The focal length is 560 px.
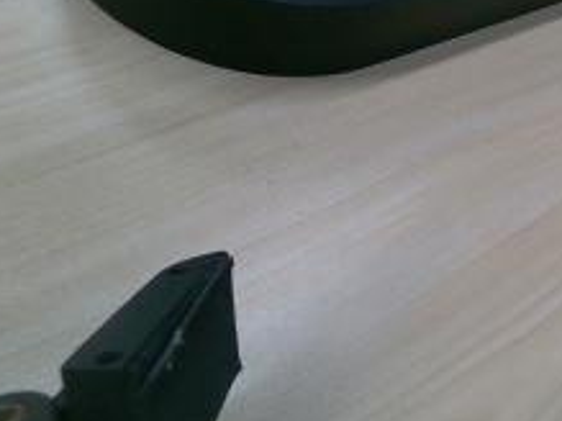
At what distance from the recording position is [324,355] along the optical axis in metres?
0.14

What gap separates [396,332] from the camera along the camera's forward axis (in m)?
0.15

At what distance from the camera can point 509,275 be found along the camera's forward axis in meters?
0.16

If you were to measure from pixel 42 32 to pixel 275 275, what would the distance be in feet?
0.35

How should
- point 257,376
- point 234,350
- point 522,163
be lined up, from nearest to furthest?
point 234,350 < point 257,376 < point 522,163

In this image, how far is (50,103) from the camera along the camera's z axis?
6.90 inches

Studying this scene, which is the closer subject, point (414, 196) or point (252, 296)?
point (252, 296)

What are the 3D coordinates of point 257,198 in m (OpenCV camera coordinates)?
(-0.006, -0.003, 0.167)

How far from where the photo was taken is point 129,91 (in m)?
0.18

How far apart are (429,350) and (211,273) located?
0.08 meters

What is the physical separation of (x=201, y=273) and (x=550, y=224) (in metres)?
0.13

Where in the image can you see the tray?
[324, 6]

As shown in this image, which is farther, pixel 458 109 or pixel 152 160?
pixel 458 109

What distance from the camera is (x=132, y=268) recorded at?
15.2cm

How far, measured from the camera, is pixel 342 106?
19.2cm

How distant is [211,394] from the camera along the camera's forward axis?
9.0 cm

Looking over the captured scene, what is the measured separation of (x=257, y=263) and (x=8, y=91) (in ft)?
0.28

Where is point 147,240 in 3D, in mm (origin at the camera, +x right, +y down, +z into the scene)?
(-34, 8, 156)
